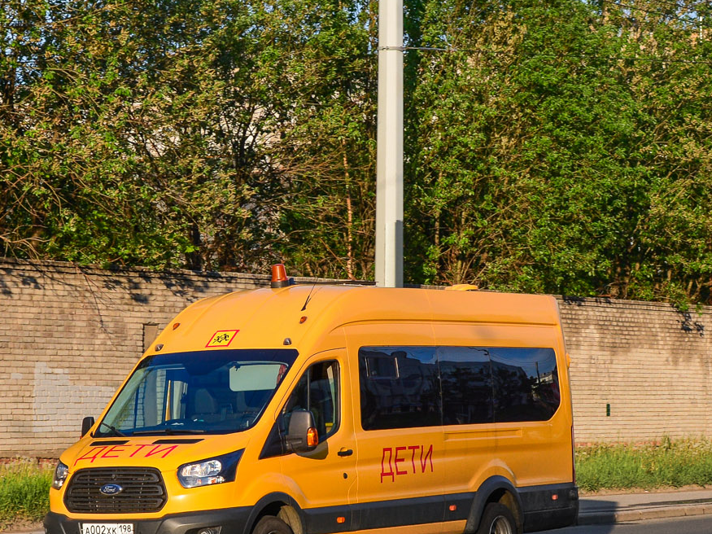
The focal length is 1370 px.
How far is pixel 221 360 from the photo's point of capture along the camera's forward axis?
38.9 ft

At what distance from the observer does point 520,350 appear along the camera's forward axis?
1434cm

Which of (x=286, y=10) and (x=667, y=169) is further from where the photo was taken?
(x=667, y=169)

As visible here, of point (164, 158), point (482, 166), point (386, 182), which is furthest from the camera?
point (482, 166)

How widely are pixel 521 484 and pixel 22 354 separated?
31.0 ft

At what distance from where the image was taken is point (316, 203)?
86.6 ft

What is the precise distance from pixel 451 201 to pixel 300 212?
337 centimetres

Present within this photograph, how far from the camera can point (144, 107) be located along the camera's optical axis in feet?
71.9

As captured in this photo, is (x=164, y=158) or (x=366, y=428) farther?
(x=164, y=158)

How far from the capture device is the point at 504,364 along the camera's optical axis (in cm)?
1407

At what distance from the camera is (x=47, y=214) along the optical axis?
69.4 ft

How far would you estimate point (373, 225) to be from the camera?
27682mm

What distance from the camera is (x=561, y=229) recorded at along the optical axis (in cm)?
2844

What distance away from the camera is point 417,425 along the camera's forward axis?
12702mm

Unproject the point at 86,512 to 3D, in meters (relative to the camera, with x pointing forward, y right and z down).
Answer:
(10.98, -2.19, 2.00)

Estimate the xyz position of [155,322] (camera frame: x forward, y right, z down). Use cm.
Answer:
(2245, -332, 92)

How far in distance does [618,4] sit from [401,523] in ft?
82.8

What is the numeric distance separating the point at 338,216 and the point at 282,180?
4.62 feet

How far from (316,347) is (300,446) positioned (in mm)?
933

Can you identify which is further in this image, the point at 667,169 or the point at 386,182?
the point at 667,169

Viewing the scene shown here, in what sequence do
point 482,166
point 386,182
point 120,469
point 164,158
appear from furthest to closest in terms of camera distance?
1. point 482,166
2. point 164,158
3. point 386,182
4. point 120,469

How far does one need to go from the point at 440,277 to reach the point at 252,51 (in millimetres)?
6124

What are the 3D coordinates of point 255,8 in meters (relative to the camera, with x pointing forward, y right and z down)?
(26.36, -1.94, -4.96)
